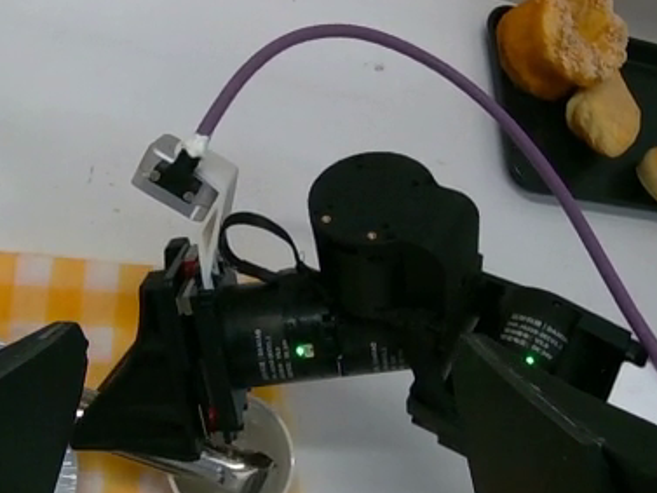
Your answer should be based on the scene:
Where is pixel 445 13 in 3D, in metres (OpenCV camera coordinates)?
(0.131, -0.263, 0.786)

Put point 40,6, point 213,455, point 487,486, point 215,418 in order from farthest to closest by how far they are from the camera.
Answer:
point 40,6 > point 213,455 > point 215,418 > point 487,486

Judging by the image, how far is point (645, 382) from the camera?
30.7cm

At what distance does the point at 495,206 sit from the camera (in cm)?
70.6

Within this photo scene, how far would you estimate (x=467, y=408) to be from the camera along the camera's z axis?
0.140 m

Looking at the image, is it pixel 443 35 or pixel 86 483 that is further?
pixel 443 35

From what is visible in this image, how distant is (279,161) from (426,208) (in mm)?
359

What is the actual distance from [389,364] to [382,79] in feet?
1.443

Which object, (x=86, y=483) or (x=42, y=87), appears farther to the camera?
(x=42, y=87)

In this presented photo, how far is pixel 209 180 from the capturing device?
1.079ft

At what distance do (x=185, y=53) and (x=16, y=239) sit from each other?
23.7 centimetres

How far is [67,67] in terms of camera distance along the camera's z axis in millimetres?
581

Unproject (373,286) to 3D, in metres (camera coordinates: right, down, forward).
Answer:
(0.019, 0.017, 0.295)

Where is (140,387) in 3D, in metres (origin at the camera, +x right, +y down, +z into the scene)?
(-0.096, 0.072, 0.342)

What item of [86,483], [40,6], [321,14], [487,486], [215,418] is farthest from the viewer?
[321,14]

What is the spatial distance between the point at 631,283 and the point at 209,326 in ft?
1.836

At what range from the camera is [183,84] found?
61.9cm

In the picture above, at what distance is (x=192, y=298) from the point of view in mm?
323

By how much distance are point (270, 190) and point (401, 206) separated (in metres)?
0.338

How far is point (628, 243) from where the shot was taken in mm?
759

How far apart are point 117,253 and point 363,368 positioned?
10.79 inches

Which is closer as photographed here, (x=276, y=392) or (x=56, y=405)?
(x=56, y=405)

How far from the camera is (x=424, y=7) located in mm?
775
